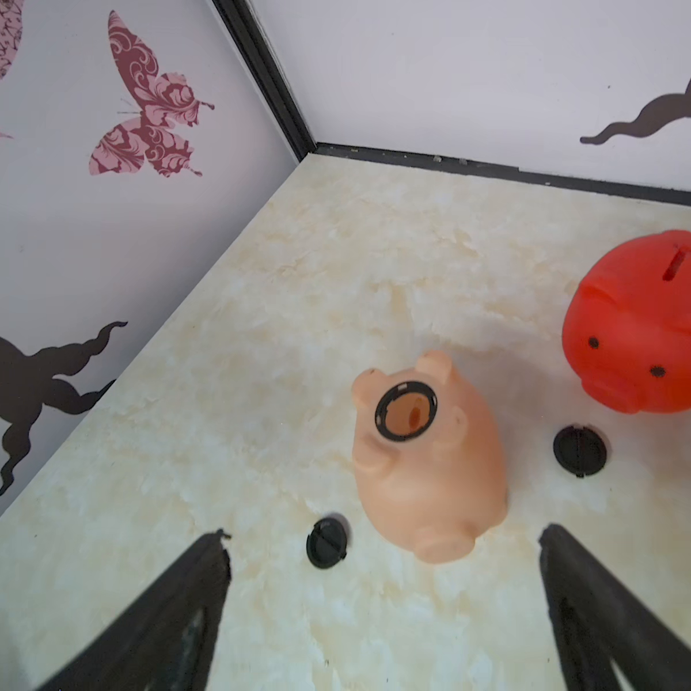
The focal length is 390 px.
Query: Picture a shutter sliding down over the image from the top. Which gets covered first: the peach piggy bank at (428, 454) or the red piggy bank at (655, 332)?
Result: the red piggy bank
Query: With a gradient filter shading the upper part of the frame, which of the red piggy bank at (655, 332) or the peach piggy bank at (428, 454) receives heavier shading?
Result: the red piggy bank
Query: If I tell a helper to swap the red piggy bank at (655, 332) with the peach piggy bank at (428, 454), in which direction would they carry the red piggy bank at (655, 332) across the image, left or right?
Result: left
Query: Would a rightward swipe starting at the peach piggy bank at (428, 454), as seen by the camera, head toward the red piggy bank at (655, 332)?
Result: yes
